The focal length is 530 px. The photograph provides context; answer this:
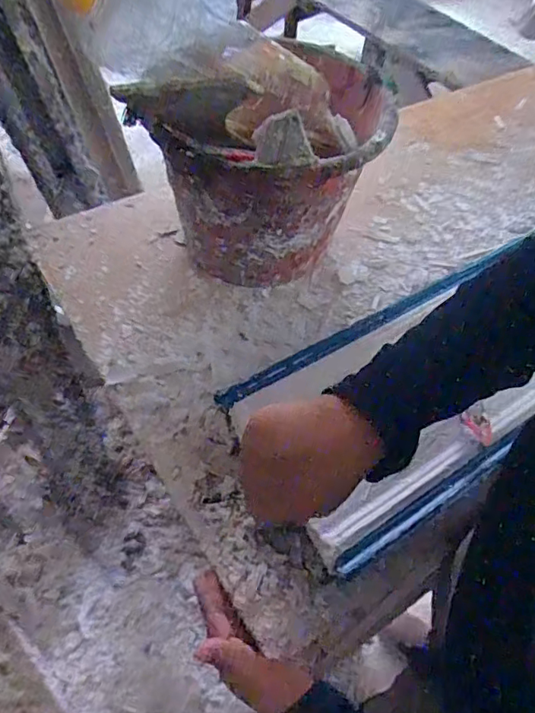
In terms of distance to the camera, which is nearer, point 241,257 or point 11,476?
point 241,257

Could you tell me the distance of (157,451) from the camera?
1.721 feet

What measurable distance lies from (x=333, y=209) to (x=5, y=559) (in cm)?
96.7

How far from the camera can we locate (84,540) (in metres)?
1.214

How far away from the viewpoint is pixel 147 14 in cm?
49.1

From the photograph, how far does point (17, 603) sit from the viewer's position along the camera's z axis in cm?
102.4

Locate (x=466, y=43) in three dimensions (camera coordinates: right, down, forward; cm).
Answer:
(59.8, -94.2, 159.6)

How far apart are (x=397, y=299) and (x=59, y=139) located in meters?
0.529

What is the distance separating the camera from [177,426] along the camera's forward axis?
1.759 ft

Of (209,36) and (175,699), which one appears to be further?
(175,699)

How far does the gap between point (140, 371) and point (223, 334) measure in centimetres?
10.7

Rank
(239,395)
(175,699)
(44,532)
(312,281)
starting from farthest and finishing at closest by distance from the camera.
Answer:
(44,532)
(175,699)
(312,281)
(239,395)

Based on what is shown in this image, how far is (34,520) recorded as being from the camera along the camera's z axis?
1.172 meters

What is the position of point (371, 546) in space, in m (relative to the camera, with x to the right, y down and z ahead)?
(0.086, 0.156, 0.435)

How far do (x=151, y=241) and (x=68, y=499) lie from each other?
0.768 metres

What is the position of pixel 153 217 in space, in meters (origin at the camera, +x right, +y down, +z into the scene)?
(-0.163, -0.200, 0.759)

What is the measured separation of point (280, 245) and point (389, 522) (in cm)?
32.1

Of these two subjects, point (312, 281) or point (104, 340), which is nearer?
point (104, 340)

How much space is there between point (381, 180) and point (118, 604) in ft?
3.250

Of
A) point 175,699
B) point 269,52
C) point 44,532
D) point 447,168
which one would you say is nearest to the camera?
point 269,52

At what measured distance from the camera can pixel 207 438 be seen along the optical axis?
0.525 meters

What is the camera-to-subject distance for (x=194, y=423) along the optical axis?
1.757 ft

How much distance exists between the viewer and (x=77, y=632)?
3.455ft
